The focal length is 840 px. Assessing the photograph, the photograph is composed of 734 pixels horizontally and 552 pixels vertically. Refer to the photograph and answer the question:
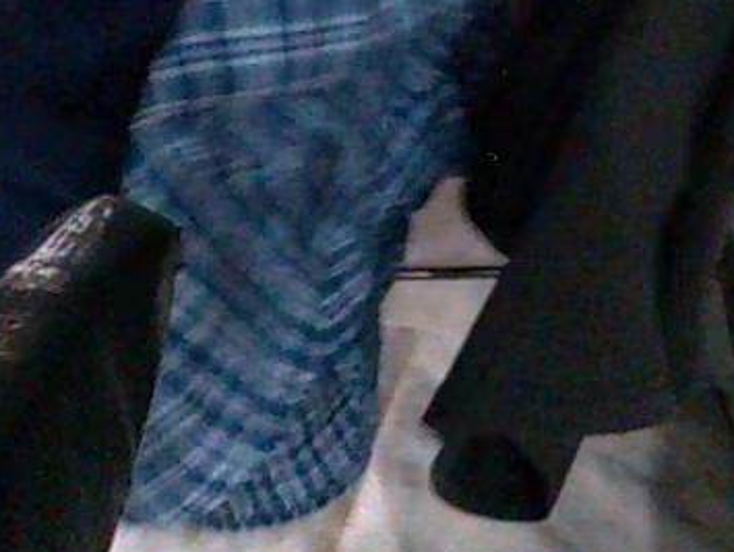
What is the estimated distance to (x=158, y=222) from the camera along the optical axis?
0.094 metres

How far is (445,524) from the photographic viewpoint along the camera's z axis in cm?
89.7

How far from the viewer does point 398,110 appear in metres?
0.351

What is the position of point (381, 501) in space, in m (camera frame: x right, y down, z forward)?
(0.016, 0.237, 0.911)

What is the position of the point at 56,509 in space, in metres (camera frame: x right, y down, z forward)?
(-0.025, 0.019, 0.070)

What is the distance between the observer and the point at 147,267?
0.088 m

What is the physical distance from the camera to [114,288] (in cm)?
7.8

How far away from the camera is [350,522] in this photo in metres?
0.896

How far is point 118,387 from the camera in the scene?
81mm

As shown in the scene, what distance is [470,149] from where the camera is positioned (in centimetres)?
41.6

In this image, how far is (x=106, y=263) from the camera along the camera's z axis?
0.079 metres

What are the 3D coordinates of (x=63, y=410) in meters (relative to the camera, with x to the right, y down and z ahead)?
(-0.025, 0.011, 0.069)
